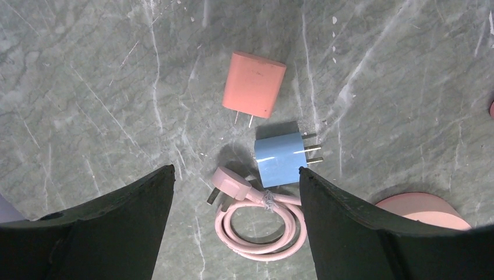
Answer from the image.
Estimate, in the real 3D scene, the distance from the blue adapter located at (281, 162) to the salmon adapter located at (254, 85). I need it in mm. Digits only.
69
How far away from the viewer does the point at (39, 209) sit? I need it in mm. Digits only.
300
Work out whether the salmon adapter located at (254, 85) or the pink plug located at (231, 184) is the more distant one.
pink plug
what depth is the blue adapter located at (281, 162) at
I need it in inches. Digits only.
8.5
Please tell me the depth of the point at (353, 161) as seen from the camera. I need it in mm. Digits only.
240
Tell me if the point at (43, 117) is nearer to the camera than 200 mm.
No.
